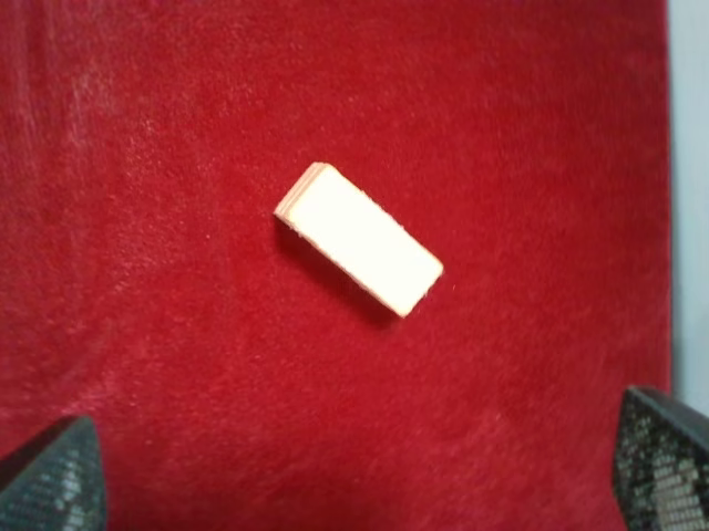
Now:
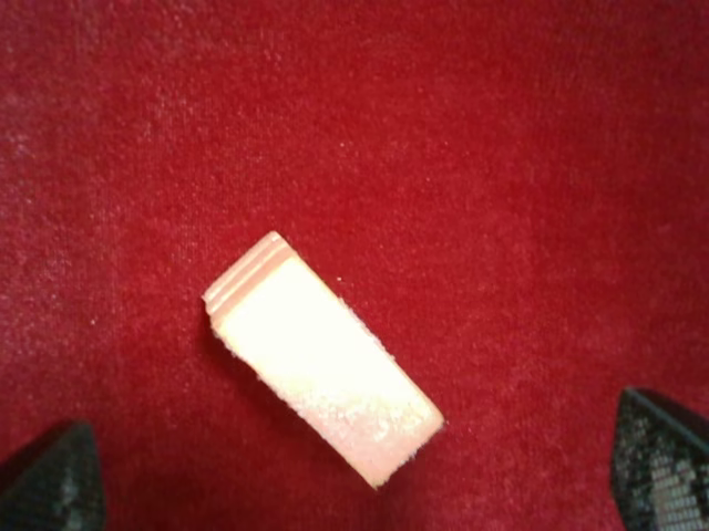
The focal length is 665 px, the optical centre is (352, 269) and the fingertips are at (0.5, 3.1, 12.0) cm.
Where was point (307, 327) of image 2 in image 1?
[343, 210]
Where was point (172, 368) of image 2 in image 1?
[260, 264]
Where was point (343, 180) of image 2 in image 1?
[355, 123]
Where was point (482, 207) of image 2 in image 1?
[454, 130]
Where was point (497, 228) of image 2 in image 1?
[467, 142]
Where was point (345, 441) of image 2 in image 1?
[377, 285]
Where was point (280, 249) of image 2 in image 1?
[321, 166]
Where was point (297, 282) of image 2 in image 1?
[334, 184]
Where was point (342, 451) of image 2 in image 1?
[377, 292]
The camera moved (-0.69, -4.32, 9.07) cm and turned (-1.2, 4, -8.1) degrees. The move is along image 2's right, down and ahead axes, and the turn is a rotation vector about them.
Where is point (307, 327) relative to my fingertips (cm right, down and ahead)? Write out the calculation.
In image 1: (343, 210)
Lens distortion: small
With the camera's turn undone = (343, 210) rotated by (1.2, -4, 8.1) degrees = (306, 192)
Shift in y = 192 − 327 = -135 px
Pixels from centre = 192 − 269 = -77 px
Depth = (focal length × move down − pixels from centre × move ahead) / shift = (665 × (-4.32) − (-77) × 9.07) / (-135) = (-2872.8 − (-698.39)) / (-135) = -2174.41 / (-135) = 16.1 cm
Right of the camera = (x − centre x) × depth / focal length = (307 − 352) × 16.1 / 665 = -1.1 cm
Down from the camera = (y − centre y) × depth / focal length = (327 − 269) × 16.1 / 665 = 1.4 cm
From the fingertips = (right, down, depth) − fingertips = (-1.1, 1.4, 16.1) − (0.5, 3.1, 12.0) = (-1.6, -1.7, 4.1) cm
Is that point where the fingertips would close? no
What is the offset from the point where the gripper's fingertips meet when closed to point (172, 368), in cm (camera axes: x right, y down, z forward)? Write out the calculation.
In image 1: (260, 264)
Lens distortion: small
With the camera's turn undone = (260, 264) rotated by (1.2, -4, 8.1) degrees = (215, 234)
Shift in y = 234 − 368 = -134 px
Pixels from centre = 234 − 269 = -35 px
Depth = (focal length × move down − pixels from centre × move ahead) / shift = (665 × (-4.32) − (-35) × 9.07) / (-134) = (-2872.8 − (-317.45)) / (-134) = -2555.35 / (-134) = 19.1 cm
Right of the camera = (x − centre x) × depth / focal length = (172 − 352) × 19.1 / 665 = -5.2 cm
Down from the camera = (y − centre y) × depth / focal length = (368 − 269) × 19.1 / 665 = 2.8 cm
From the fingertips = (right, down, depth) − fingertips = (-5.2, 2.8, 19.1) − (0.5, 3.1, 12.0) = (-5.7, -0.3, 7.1) cm
Is that point where the fingertips would close? no
